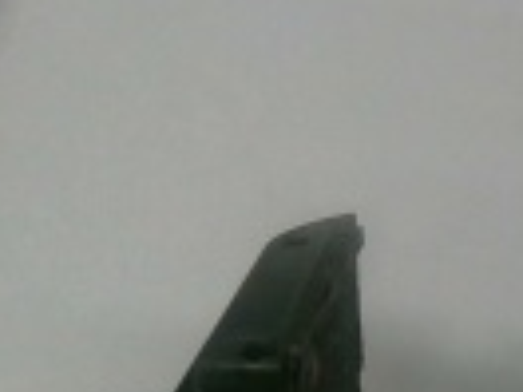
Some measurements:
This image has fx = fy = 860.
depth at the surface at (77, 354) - 14.6 cm.
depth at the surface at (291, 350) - 7.5 cm.
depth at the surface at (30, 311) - 15.5 cm.
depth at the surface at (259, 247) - 15.3 cm.
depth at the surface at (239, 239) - 15.6 cm.
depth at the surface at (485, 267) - 14.0 cm.
